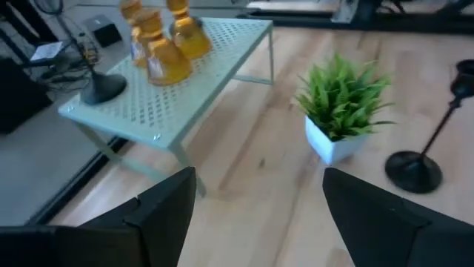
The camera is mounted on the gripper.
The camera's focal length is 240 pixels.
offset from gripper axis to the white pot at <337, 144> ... Right 12.1 cm / down 6.6 cm.
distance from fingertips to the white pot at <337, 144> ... 24.4 cm.
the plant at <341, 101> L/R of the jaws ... Right.
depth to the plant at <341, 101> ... 28.9 cm.
